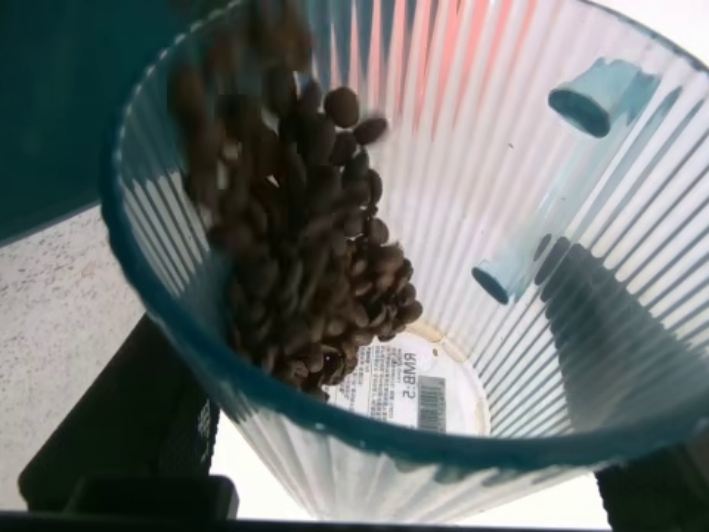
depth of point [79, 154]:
11.1 centimeters.
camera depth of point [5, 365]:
28.8 centimeters.
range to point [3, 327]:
26.0 centimeters.
